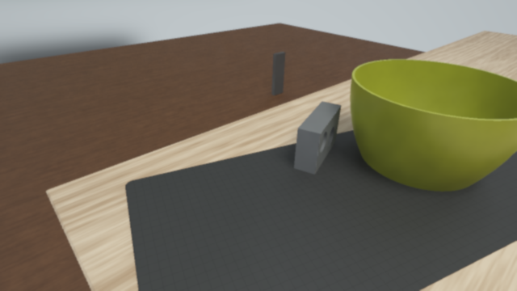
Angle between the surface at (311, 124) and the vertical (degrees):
90
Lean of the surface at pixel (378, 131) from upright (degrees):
11
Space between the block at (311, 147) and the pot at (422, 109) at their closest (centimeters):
1.3
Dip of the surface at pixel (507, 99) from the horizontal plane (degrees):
84
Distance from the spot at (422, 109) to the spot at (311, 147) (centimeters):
22.3
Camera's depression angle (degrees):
31
